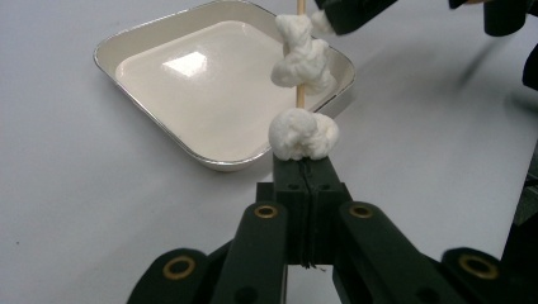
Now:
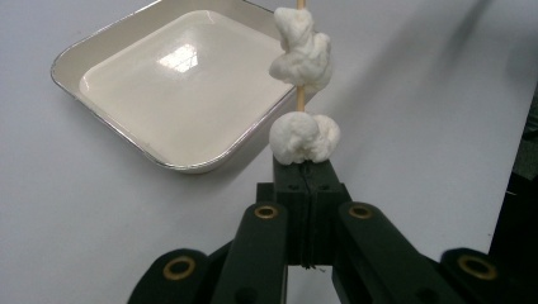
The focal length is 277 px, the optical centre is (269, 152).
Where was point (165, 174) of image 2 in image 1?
[194, 167]
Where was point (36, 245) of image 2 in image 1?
[62, 218]
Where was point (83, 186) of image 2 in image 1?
[112, 168]
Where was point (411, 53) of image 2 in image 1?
[427, 90]
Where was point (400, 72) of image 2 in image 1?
[416, 105]
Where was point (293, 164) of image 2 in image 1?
moved
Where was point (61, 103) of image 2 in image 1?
[96, 86]
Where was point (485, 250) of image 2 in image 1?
hidden
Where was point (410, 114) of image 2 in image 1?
[424, 144]
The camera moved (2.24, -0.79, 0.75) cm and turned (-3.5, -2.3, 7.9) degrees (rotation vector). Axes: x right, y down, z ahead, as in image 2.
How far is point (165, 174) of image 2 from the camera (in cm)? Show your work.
Same point in image 1: (194, 167)
Lens distortion: small
With the camera's turn undone = (194, 167) rotated by (3.5, 2.3, -7.9) degrees = (208, 159)
Parallax in x = 208 - 165 = 43 px
Pixels from centre = 208 - 269 = -61 px
Depth = (focal length · move right - pixels from centre · move ahead) / parallax = (277 · 2.24 - (-61) · 0.75) / 43 = (620.48 - (-45.75)) / 43 = 666.23 / 43 = 15.5 cm
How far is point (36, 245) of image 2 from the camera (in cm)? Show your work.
Same point in image 1: (62, 218)
Lens distortion: small
With the camera's turn undone = (62, 218) rotated by (3.5, 2.3, -7.9) degrees = (91, 225)
Parallax in x = 91 - 36 = 55 px
Pixels from centre = 91 - 269 = -178 px
Depth = (focal length · move right - pixels from centre · move ahead) / parallax = (277 · 2.24 - (-178) · 0.75) / 55 = (620.48 - (-133.5)) / 55 = 753.98 / 55 = 13.7 cm
